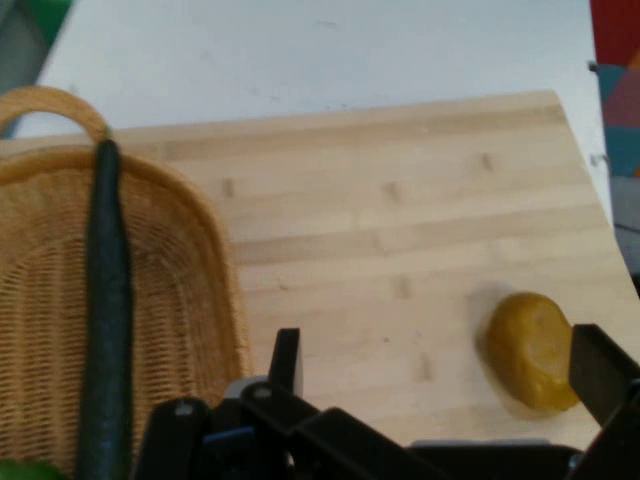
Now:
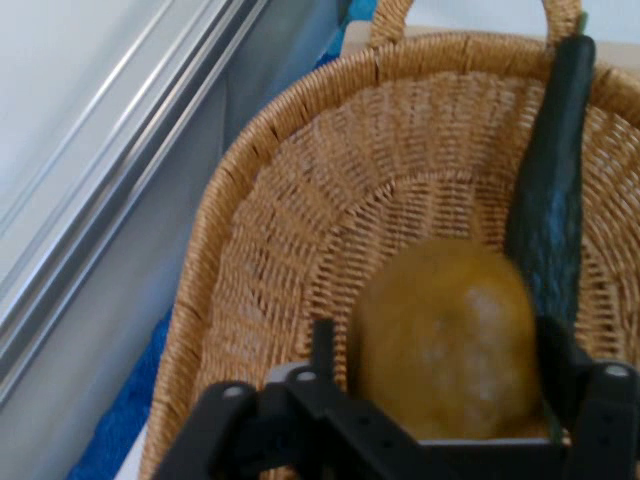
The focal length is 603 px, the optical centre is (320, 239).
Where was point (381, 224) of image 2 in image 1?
[26, 284]
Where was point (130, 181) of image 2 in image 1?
out of view
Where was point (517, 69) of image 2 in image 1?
[85, 164]
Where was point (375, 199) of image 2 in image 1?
[19, 268]
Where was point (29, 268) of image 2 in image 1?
out of view
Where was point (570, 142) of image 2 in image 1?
[109, 208]
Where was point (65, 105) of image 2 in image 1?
out of view
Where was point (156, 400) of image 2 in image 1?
out of view
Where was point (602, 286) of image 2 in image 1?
[177, 289]
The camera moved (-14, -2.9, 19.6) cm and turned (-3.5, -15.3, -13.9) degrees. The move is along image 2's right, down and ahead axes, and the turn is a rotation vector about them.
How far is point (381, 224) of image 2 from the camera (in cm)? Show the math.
Same point in image 1: (26, 284)
Lens distortion: small
Without the rotation = (26, 284) rotated by (3.5, 15.3, 13.9) degrees = (207, 198)
Disparity in x = 207 - 381 = -174 px
Pixels from centre = 207 - 320 = -113 px
Depth = (focal length * move right - pixels from centre * move ahead) / disparity = (603 * (-14) - (-113) * 19.6) / (-174) = (-8442 - (-2214.8)) / (-174) = -6227.2 / (-174) = 35.8 cm
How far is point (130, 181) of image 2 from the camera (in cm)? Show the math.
Same point in image 1: out of view, so can't triangulate
Depth by eye ~ 40.7 cm
